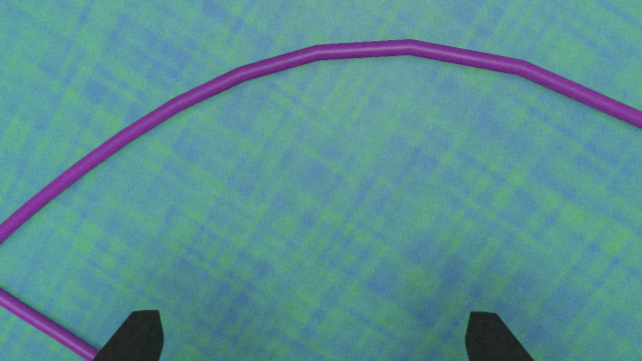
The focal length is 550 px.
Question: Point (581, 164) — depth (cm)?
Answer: The range from the camera to point (581, 164) is 17.1 centimeters.

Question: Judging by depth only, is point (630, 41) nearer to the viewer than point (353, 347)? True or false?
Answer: True

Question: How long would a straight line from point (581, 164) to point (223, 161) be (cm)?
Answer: Measured point to point, point (581, 164) and point (223, 161) are 11.3 centimeters apart.

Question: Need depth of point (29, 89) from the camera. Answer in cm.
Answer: Measured from the camera, point (29, 89) is 17.9 centimeters away.

